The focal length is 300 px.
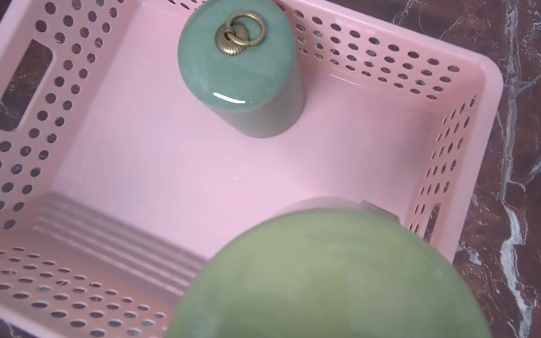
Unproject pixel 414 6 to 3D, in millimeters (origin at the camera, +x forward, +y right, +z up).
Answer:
(274, 141, 149)

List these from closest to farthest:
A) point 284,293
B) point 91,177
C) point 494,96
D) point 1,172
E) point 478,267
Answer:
point 284,293
point 494,96
point 478,267
point 1,172
point 91,177

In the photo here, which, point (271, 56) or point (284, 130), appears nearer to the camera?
point (271, 56)

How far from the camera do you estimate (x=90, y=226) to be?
1.008 ft

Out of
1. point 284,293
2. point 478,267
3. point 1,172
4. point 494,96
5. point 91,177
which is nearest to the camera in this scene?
point 284,293

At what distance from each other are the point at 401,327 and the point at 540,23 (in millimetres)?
337

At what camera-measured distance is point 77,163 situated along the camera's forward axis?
1.045 ft

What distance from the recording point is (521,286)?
22.2 centimetres

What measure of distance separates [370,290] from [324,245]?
0.043ft

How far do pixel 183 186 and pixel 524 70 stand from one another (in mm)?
332

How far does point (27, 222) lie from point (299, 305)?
32.8 cm

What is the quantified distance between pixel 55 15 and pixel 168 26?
3.38 inches

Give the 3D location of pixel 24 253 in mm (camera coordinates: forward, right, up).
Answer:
(290, -198, -65)

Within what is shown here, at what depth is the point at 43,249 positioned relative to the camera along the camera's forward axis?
1.009 ft

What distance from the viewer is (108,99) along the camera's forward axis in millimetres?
321

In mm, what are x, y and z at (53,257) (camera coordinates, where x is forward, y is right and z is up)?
(301, -183, -71)

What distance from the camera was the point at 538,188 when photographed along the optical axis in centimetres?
22.9

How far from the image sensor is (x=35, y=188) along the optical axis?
1.004ft

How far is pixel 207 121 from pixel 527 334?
1.077 feet

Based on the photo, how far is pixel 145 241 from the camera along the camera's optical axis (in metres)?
0.295

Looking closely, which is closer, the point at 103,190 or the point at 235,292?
the point at 235,292

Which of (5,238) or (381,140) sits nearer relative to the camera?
(381,140)

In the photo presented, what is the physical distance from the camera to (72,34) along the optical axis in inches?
11.22
